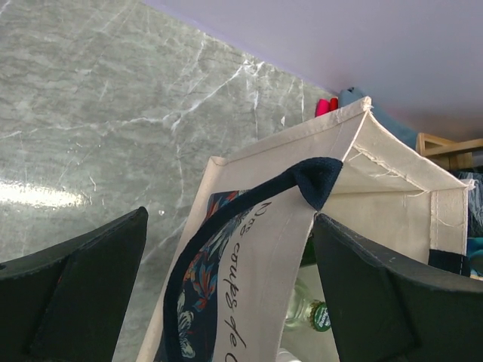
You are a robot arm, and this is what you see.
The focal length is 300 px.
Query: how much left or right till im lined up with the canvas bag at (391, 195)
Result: 16.1 centimeters right or so.
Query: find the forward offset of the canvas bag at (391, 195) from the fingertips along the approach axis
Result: 10.5 centimeters or so.
